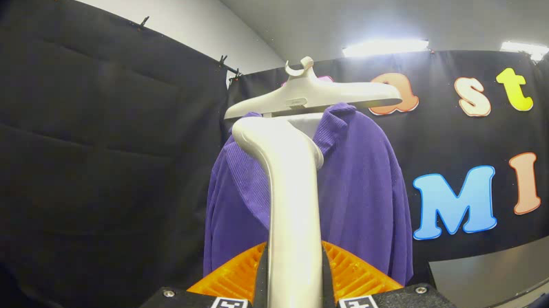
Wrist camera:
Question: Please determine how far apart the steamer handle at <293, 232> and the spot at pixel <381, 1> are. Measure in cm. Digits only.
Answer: 271

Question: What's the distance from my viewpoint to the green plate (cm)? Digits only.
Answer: not in frame

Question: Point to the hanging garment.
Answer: <359, 190>

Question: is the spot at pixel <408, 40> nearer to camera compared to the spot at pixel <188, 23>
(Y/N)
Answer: N

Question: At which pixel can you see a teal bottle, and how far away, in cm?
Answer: not in this picture

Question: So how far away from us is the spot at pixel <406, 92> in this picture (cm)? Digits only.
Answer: 85

